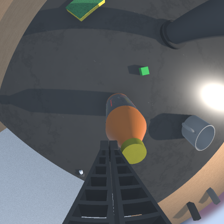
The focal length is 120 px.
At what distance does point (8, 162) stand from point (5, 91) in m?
0.34

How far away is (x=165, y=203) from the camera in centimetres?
172.3

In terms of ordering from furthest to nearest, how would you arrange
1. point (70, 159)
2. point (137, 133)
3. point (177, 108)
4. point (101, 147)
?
point (70, 159) → point (177, 108) → point (137, 133) → point (101, 147)

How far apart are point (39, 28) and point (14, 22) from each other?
120.8 centimetres

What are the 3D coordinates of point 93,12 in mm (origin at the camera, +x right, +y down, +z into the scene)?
(-41, -278, 257)

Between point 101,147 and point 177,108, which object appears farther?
point 177,108

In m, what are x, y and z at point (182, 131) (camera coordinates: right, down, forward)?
(0.248, 0.068, 0.374)

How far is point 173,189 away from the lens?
493 millimetres

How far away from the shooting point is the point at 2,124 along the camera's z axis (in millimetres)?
1116

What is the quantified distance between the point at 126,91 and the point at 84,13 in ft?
0.80

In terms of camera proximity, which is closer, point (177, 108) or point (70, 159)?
point (177, 108)

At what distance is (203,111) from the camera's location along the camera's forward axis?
36.3 cm

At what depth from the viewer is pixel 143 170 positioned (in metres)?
0.43

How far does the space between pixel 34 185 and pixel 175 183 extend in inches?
26.47

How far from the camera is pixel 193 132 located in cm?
29.8

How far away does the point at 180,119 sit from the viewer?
0.37 m

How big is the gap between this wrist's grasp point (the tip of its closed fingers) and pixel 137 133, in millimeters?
43

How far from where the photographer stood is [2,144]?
1.389ft

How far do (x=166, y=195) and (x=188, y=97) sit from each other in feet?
1.70

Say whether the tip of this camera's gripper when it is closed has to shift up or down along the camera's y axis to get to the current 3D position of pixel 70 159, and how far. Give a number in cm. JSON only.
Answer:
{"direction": "down", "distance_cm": 13.1}

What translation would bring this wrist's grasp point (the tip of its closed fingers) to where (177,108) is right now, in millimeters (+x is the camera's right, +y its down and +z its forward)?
(213, -52, 212)

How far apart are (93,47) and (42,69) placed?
162 mm

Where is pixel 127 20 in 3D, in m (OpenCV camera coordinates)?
(0.049, -0.250, 0.270)

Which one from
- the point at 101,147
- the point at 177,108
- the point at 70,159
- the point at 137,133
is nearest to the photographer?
the point at 101,147

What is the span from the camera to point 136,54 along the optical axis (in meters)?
0.30
